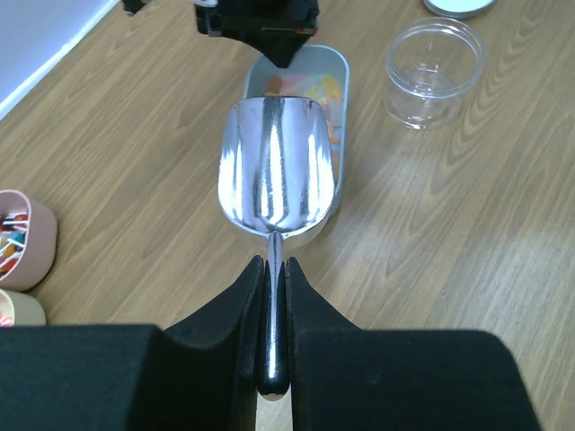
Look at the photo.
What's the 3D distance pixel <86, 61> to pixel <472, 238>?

0.524 m

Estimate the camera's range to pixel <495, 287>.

0.292 m

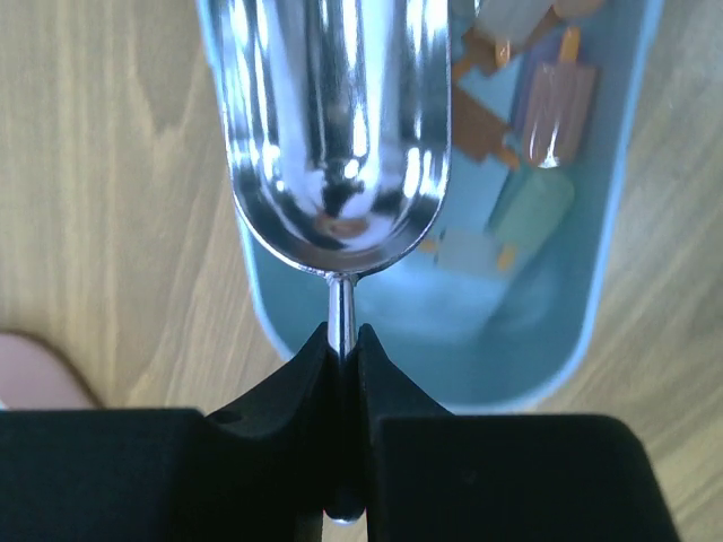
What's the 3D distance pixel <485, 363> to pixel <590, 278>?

0.048 m

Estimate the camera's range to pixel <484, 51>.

0.129 m

